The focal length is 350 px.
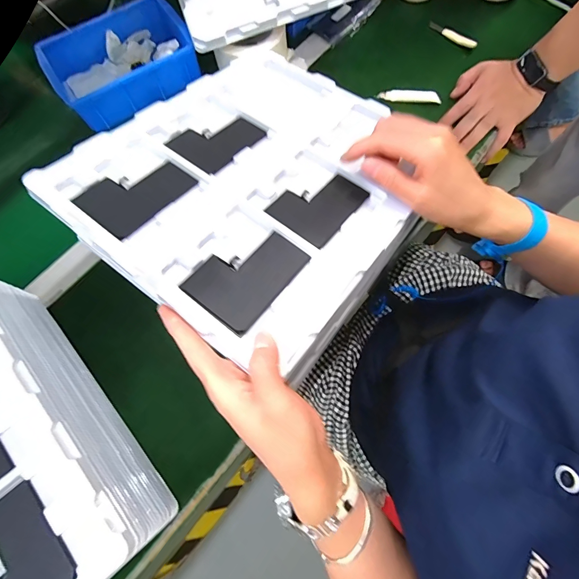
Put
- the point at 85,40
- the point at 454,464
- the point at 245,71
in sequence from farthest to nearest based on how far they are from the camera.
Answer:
the point at 85,40 → the point at 245,71 → the point at 454,464

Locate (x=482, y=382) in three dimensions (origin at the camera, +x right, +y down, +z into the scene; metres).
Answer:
(0.140, 0.067, 0.251)

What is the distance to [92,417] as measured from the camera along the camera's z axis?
0.361m

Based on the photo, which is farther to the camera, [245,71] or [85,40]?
[85,40]

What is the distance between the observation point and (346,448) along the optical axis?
0.534 meters

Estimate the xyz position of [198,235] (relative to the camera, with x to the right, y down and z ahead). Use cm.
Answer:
(-7.7, -4.6, 30.0)

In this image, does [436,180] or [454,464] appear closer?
[454,464]

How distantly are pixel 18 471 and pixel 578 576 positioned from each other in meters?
0.388

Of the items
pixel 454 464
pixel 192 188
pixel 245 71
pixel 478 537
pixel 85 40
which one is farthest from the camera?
pixel 85 40

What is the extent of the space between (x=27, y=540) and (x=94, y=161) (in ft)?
1.054

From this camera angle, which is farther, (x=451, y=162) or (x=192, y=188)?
(x=192, y=188)

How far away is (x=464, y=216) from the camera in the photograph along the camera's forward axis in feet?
0.990

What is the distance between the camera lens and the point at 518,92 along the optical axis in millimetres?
489

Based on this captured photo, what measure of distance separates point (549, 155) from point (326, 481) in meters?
0.860

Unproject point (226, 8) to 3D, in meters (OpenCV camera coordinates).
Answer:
(-0.086, -0.386, 0.476)

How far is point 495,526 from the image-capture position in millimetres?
206

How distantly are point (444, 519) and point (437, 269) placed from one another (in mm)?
408

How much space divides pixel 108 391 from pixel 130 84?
0.418m

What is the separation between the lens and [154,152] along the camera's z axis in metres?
0.346

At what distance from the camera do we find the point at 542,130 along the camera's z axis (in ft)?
4.255

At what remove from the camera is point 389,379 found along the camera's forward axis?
43.3 centimetres

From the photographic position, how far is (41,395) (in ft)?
1.043

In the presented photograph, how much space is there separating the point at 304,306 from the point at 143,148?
22.4 cm
